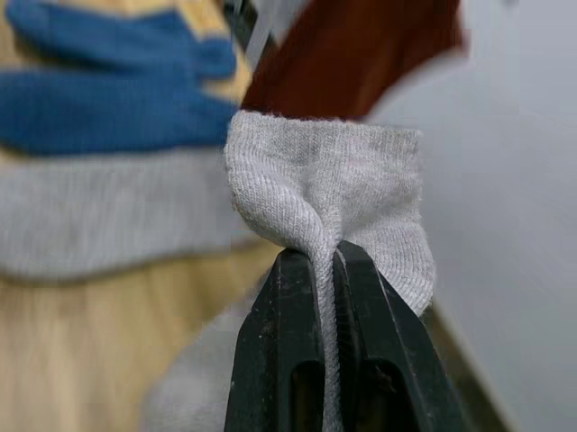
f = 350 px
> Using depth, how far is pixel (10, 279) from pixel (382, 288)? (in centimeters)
Approximately 19.4 cm
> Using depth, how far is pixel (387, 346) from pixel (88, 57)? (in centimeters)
Approximately 30.2 cm
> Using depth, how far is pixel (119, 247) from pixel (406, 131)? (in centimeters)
Approximately 16.7 cm
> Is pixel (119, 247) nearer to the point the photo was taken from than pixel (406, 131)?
No
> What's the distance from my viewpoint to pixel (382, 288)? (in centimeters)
Approximately 7.2 cm
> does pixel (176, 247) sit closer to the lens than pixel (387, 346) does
No
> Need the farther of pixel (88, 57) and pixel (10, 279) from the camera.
Pixel (88, 57)
